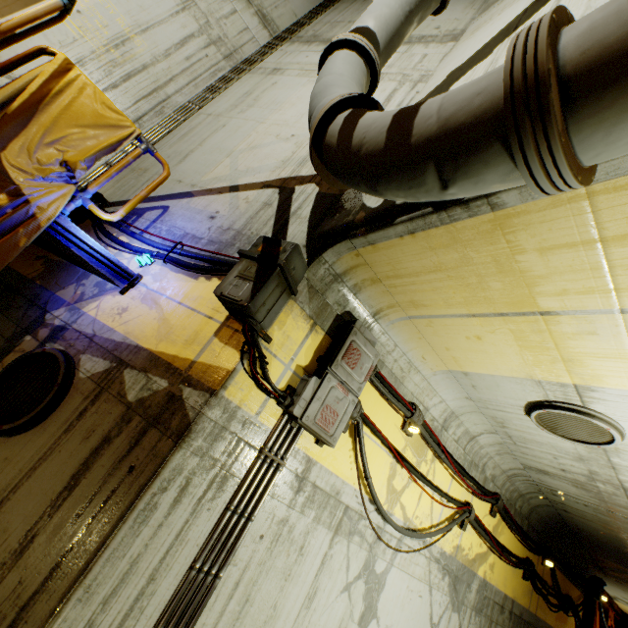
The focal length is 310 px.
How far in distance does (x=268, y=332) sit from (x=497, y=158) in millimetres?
2170

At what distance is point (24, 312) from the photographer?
3562 millimetres

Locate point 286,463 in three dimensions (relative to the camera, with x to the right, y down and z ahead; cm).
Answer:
(-26, 141, 296)

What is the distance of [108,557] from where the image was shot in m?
2.13

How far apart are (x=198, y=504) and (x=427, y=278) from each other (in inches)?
107

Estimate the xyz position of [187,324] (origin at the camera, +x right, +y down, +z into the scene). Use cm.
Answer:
(-124, 10, 308)

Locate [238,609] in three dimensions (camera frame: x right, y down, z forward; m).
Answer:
(-0.64, 2.51, 2.67)

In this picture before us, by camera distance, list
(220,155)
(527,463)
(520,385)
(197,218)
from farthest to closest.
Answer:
1. (527,463)
2. (220,155)
3. (197,218)
4. (520,385)

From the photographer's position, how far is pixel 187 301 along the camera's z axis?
3.24 meters

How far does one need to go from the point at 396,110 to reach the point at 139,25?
644 cm

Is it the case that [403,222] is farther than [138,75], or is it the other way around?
[138,75]

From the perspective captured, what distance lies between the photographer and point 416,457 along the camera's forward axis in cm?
422

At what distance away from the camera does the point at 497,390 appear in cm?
380

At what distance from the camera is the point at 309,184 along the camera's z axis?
13.1ft

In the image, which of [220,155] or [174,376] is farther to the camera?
[220,155]

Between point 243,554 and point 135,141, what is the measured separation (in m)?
6.11

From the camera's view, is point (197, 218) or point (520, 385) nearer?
point (520, 385)

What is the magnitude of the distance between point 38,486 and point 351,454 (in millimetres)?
2785

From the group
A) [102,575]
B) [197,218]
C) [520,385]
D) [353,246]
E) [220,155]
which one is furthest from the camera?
[220,155]

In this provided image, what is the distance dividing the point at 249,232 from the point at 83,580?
10.6ft

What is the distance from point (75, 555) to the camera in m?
2.13

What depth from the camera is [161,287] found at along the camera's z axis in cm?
342

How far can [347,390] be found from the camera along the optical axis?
327 cm
